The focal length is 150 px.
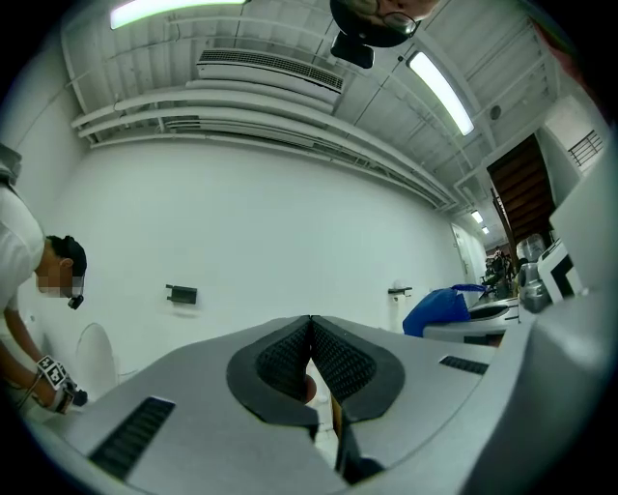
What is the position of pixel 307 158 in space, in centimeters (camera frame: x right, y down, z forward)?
(-3.3, -111.1, 170.3)

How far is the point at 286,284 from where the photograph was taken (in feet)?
3.42

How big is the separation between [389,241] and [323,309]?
1.22 metres

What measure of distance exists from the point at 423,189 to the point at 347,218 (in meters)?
2.24

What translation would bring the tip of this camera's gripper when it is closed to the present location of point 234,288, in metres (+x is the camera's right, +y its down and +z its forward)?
(-0.527, 0.250, 0.791)

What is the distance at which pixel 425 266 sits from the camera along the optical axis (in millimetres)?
1840

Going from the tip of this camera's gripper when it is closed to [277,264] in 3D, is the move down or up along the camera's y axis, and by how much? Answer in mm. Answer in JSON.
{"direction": "down", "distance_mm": 100}

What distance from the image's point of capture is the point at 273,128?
1354 mm

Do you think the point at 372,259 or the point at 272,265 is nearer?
the point at 272,265

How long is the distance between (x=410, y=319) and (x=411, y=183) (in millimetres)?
3042

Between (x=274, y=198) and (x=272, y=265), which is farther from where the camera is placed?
(x=274, y=198)

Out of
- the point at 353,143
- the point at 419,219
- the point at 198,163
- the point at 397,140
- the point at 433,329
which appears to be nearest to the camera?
the point at 433,329

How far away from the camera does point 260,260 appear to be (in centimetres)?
104.0

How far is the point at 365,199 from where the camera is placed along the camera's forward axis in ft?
5.92

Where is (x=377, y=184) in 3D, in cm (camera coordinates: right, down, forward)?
(106.8, -96.1, 209.5)

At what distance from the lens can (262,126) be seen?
1.31m

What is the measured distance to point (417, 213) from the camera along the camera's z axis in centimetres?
234.1

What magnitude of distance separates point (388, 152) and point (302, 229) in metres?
1.58

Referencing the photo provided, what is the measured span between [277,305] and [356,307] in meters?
0.69

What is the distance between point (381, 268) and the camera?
146.4cm

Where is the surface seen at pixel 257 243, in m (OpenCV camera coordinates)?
(-0.408, -0.009, 1.080)

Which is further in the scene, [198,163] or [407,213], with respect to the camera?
[407,213]

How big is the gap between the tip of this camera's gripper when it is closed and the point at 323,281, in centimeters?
108.4

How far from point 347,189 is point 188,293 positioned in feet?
6.16

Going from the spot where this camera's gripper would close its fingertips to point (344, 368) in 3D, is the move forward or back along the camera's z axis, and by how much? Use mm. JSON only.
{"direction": "back", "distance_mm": 44}

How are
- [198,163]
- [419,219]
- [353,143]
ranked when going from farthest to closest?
[419,219] > [353,143] > [198,163]

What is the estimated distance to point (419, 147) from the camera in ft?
6.03
